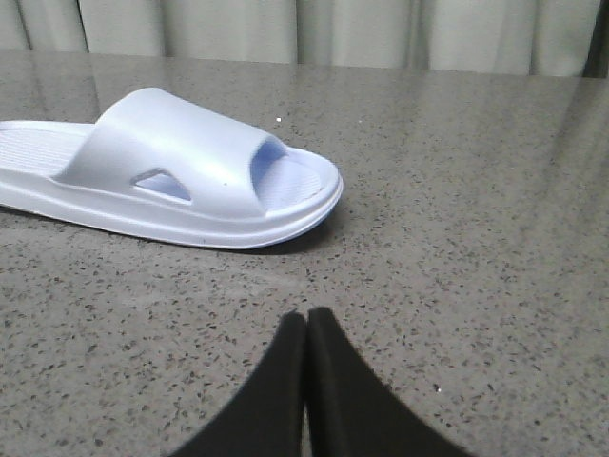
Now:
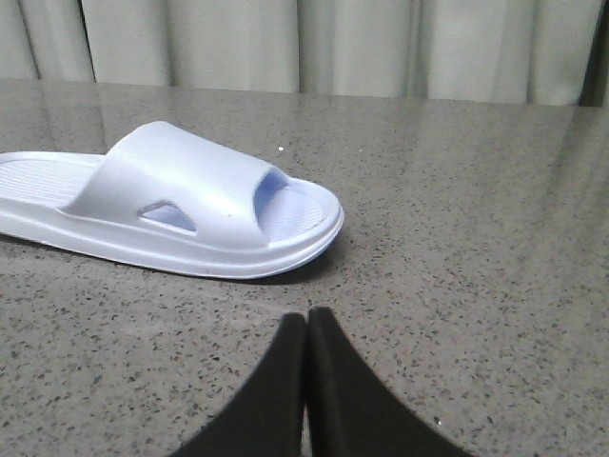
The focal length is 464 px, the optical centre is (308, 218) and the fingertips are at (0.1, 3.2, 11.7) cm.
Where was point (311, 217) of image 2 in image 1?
[310, 186]
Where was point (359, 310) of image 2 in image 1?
[358, 280]
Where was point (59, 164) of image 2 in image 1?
[51, 133]
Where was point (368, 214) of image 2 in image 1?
[368, 185]
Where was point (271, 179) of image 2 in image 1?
[268, 148]
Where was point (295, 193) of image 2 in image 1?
[293, 163]
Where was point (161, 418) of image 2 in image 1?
[157, 386]
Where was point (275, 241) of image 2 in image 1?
[273, 210]
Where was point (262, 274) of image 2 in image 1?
[259, 244]
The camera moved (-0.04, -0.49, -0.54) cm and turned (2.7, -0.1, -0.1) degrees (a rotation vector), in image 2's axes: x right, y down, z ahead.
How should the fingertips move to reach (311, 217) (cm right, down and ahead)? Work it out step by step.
In image 1: (310, 186)
Lens distortion: small
With the camera's turn undone = (310, 186) rotated by (-2.7, 0.1, 0.1) degrees = (311, 208)
Disparity in y = 208 - 217 = -9 px, too small to triangulate
Depth by eye ~ 26.3 cm
Right of the camera = (x - centre x) * depth / focal length = (311 - 308) * 26.3 / 464 = 0.2 cm
Down from the camera = (y - centre y) * depth / focal length = (217 - 218) * 26.3 / 464 = -0.1 cm
Offset = (right, down, depth) - fingertips = (0.2, -0.1, 26.3) - (0.1, 3.2, 11.7) = (0.1, -3.3, 14.6) cm
Between the fingers? no
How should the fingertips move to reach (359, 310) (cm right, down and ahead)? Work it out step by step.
In image 1: (358, 280)
Lens distortion: small
With the camera's turn undone = (358, 280) rotated by (-2.7, 0.1, 0.1) degrees = (359, 303)
Disparity in y = 303 - 310 = -7 px, too small to triangulate
Depth by eye ~ 23.1 cm
Right of the camera = (x - centre x) * depth / focal length = (359 - 308) * 23.1 / 464 = 2.5 cm
Down from the camera = (y - centre y) * depth / focal length = (310 - 218) * 23.1 / 464 = 4.6 cm
Offset = (right, down, depth) - fingertips = (2.5, 4.6, 23.1) - (0.1, 3.2, 11.7) = (2.4, 1.4, 11.4) cm
Between the fingers? no
